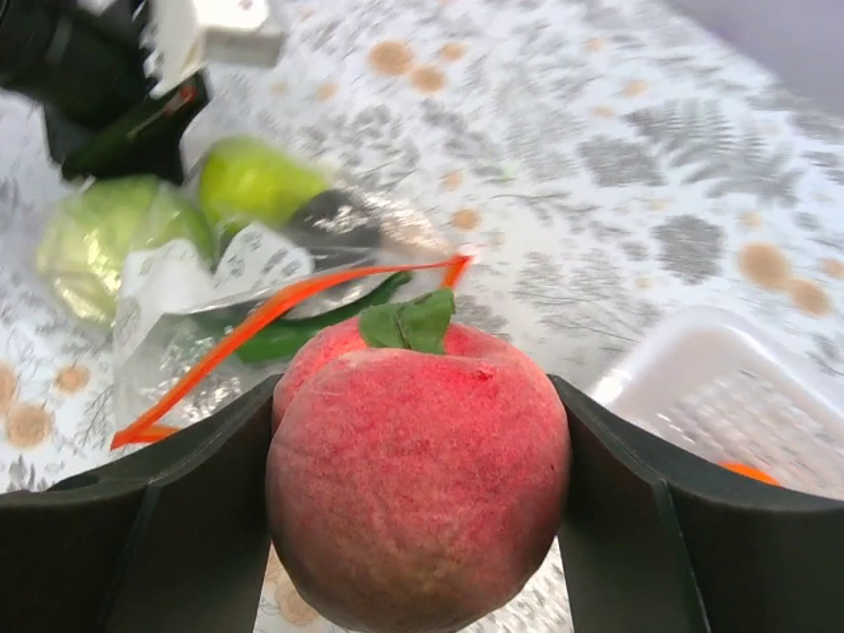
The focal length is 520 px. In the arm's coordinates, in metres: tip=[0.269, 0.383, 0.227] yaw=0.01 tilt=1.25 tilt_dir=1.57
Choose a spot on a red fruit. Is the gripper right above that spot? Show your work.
Red fruit: pixel (417, 467)
Spot straight below the gripper: (417, 388)
Offset right in the picture ≈ -0.001 m
Offset up in the picture ≈ -0.028 m
Picture right, in the arm's axes = (cos(yaw), sin(yaw)) = (cos(0.01), sin(0.01)) = (1.000, 0.010)
Picture up, in the arm's axes = (-sin(yaw), cos(yaw)) = (-0.010, 1.000)
Move = offset right × picture right + offset up × picture up = -0.001 × (1.000, 0.010) + (-0.028) × (-0.010, 1.000) = (-0.001, -0.028) m
New position = tip + move = (0.269, 0.383) + (-0.001, -0.028) = (0.268, 0.355) m
Length of the move = √((-0.001)² + (-0.028)²) = 0.028 m
Lined up (within 0.02 m)? 0.028 ≥ 0.02, so no
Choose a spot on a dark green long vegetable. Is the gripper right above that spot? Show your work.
Dark green long vegetable: pixel (282, 336)
Spot straight below the gripper: (417, 388)
Offset right in the picture ≈ -0.082 m
Offset up in the picture ≈ 0.077 m
Picture right, in the arm's axes = (cos(yaw), sin(yaw)) = (cos(0.01), sin(0.01)) = (1.000, 0.010)
Picture up, in the arm's axes = (-sin(yaw), cos(yaw)) = (-0.010, 1.000)
Move = offset right × picture right + offset up × picture up = -0.082 × (1.000, 0.010) + 0.077 × (-0.010, 1.000) = (-0.083, 0.076) m
New position = tip + move = (0.269, 0.383) + (-0.083, 0.076) = (0.186, 0.459) m
Length of the move = √((-0.083)² + 0.076²) = 0.113 m
Lined up (within 0.02 m)? 0.113 ≥ 0.02, so no
